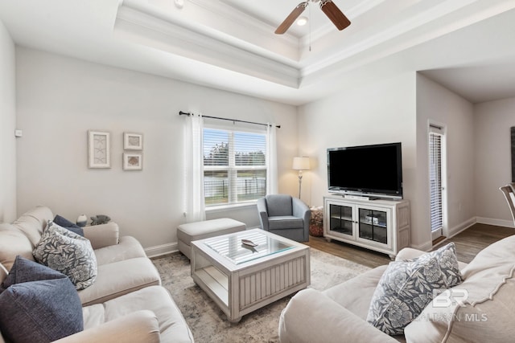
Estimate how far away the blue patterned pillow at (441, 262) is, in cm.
105.3
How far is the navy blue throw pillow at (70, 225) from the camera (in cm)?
227.5
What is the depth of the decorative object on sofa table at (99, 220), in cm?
288.1
